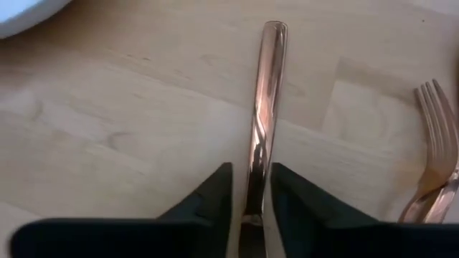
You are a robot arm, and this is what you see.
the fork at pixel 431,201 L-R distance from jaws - 0.093 meters to the right
